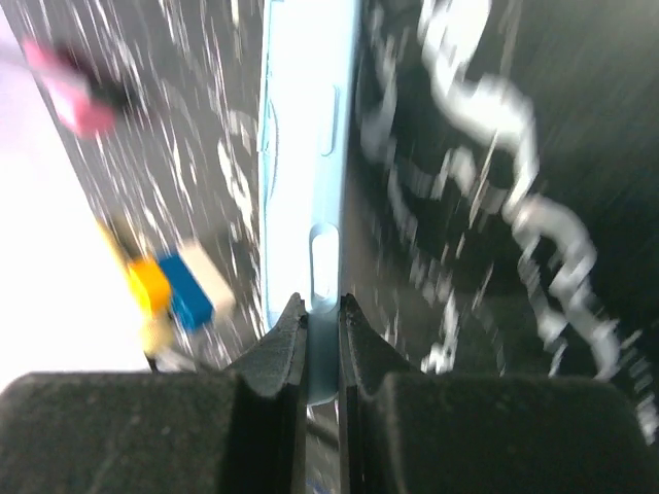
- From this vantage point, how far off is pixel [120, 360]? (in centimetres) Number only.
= 74.5
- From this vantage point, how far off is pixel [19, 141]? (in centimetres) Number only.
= 65.3
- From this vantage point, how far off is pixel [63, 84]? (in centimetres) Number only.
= 36.0
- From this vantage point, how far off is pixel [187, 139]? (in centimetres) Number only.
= 28.4
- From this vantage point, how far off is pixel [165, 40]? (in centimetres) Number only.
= 25.6
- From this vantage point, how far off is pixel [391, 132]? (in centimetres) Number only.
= 14.9
